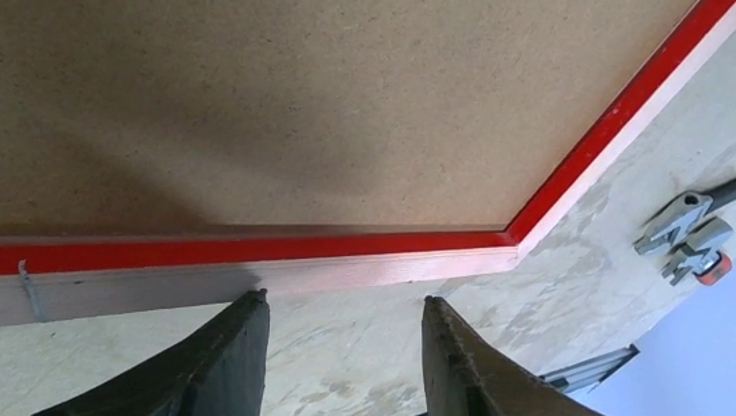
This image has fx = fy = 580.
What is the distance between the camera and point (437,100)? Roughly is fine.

0.14 meters.

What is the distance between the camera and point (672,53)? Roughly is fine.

0.18 meters.

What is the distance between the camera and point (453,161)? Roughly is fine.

0.17 meters.

